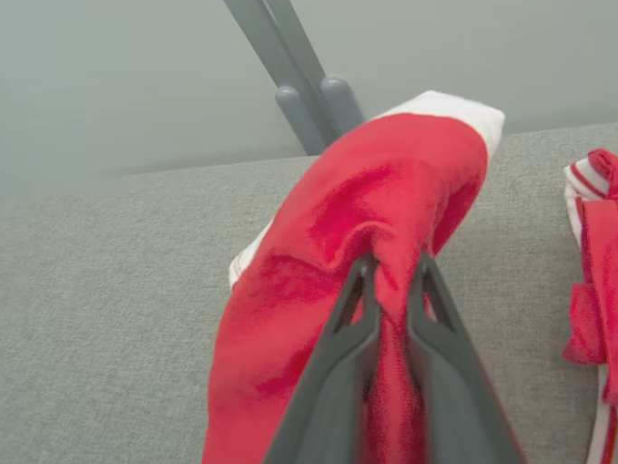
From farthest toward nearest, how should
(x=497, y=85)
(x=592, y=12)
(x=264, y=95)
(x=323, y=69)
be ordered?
1. (x=264, y=95)
2. (x=323, y=69)
3. (x=497, y=85)
4. (x=592, y=12)

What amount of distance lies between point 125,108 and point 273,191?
21.04 inches

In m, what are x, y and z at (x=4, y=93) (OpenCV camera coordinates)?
(-0.502, -0.230, 0.809)

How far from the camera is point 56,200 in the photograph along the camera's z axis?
446mm

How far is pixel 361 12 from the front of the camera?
1.684 feet

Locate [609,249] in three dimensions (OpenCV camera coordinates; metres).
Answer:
(0.109, 0.006, 0.150)

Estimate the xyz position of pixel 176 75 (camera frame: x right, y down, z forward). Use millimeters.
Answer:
(-187, -224, 674)

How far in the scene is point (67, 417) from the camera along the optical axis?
0.895ft

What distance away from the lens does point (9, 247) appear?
1.373 feet

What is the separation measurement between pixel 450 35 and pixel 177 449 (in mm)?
489

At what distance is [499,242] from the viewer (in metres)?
0.23

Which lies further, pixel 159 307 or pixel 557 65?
pixel 557 65

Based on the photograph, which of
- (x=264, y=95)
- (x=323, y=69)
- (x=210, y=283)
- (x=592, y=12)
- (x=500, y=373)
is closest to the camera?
(x=500, y=373)

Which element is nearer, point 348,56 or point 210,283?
point 210,283

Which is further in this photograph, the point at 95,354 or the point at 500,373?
the point at 95,354

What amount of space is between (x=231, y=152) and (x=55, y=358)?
532mm

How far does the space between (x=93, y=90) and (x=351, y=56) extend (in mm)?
428

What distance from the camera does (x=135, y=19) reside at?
61.0cm

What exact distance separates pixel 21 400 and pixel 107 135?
63.3 centimetres

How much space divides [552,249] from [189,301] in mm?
210

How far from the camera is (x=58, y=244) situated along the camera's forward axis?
39.0 centimetres

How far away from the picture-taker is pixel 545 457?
16.2 centimetres

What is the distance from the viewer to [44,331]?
12.84 inches
